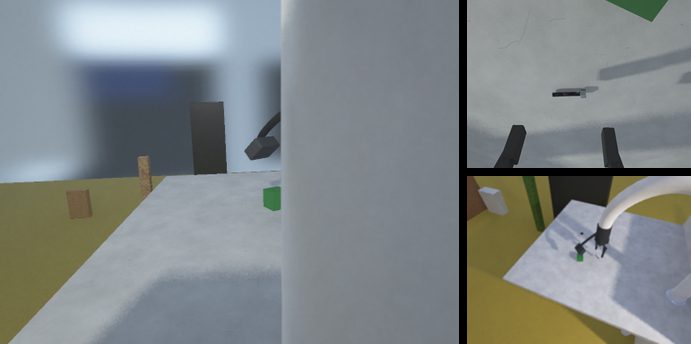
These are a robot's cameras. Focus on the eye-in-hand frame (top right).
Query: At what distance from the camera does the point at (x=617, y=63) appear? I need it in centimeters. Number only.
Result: 13.1
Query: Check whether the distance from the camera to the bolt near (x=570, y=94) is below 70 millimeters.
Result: Nope.
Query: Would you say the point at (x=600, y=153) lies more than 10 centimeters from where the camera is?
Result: Yep.
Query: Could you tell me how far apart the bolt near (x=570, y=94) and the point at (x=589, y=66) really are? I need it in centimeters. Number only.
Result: 3.5
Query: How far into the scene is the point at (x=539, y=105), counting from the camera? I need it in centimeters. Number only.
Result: 17.3
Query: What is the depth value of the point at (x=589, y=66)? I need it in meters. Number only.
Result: 0.134
